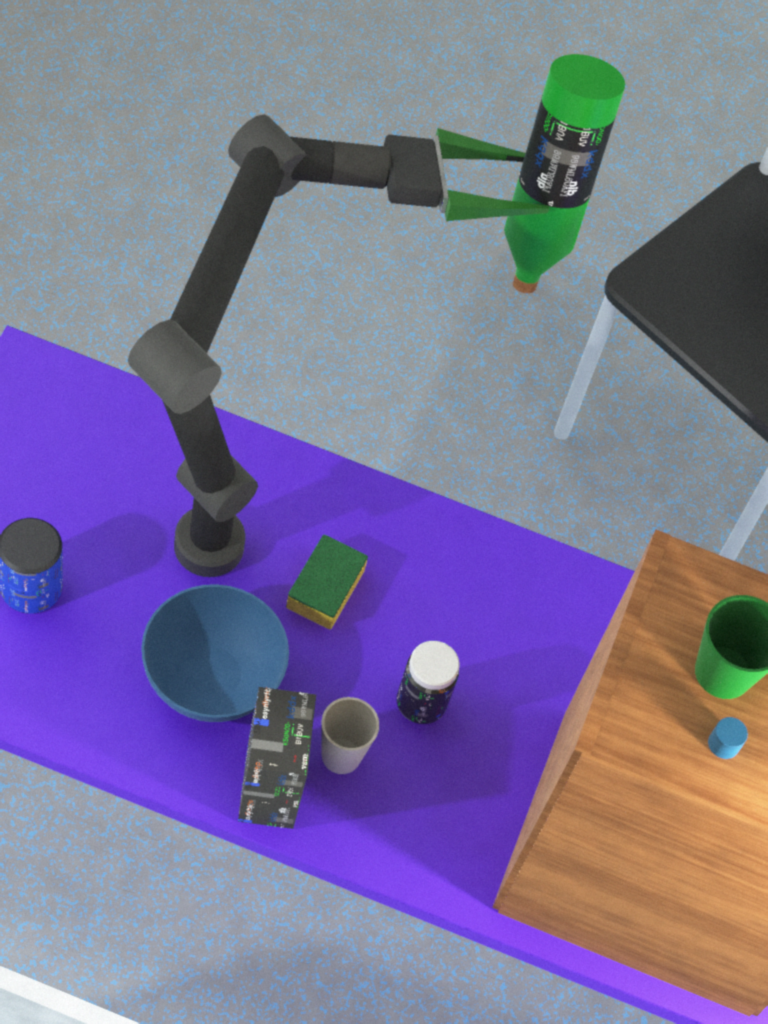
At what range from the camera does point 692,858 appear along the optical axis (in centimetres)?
217.6

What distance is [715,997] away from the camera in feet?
8.023

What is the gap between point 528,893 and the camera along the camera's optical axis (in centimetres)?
239.9

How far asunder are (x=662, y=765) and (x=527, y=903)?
1.319 ft

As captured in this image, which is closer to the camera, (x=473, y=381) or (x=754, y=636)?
(x=754, y=636)

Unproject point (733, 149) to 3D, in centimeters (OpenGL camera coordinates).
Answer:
(69.0, 71.6, -429.0)

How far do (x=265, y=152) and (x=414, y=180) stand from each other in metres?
0.176

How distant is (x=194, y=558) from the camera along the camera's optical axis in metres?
2.611

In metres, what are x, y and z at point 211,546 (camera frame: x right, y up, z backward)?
(-0.207, -0.041, -2.605)

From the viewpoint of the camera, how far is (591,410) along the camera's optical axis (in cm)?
394.2

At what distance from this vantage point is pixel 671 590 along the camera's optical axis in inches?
85.98

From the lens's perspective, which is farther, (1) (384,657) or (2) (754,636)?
(1) (384,657)

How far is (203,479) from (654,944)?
71.8 cm

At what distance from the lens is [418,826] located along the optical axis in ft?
8.256

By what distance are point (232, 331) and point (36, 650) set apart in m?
1.454

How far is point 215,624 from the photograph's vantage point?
2591 mm

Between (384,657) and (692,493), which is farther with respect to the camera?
(692,493)

